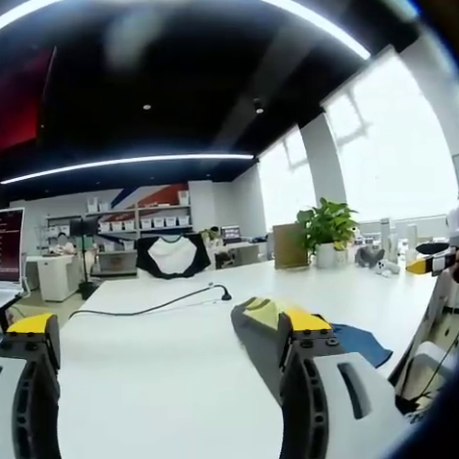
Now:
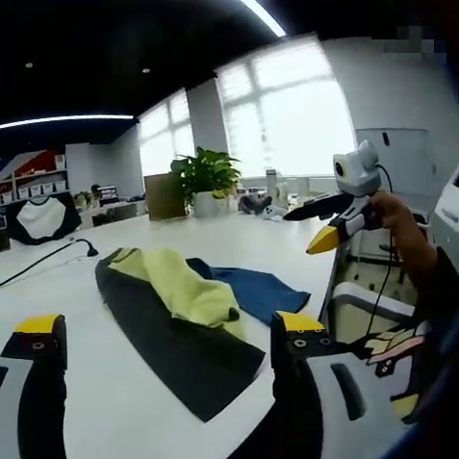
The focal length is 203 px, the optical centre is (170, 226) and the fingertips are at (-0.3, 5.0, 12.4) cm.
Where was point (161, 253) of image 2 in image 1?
[290, 306]
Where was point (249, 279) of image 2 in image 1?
[354, 336]
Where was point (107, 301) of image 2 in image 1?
[244, 344]
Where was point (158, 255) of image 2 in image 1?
[288, 308]
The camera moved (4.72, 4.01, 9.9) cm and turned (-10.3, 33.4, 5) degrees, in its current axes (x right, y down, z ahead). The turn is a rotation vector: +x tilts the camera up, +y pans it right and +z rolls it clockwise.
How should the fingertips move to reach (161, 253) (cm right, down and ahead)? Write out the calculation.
Match in image 1: (290, 306)
Lens distortion: too large to triangulate
Estimated depth ≈ 38.7 cm
Right of the camera = (x − centre x) × depth ÷ focal length = (161 − 170) × 38.7 ÷ 203 = -1.7 cm
Down from the camera = (y − centre y) × depth ÷ focal length = (253 − 226) × 38.7 ÷ 203 = 5.1 cm
From the fingertips = (right, down, depth) − fingertips = (-1.7, 5.1, 38.7) − (-0.3, 5.0, 12.4) = (-1.4, 0.1, 26.3) cm
Between the fingers? no
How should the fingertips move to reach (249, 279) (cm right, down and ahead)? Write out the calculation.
Match in image 1: (354, 336)
Lens distortion: too large to triangulate
Estimated depth ≈ 31.9 cm
Right of the camera ≈ 13.5 cm
Down from the camera ≈ 9.0 cm
From the fingertips = (right, down, depth) − fingertips = (13.5, 9.0, 31.9) − (-0.3, 5.0, 12.4) = (13.8, 4.0, 19.5) cm
Between the fingers? no
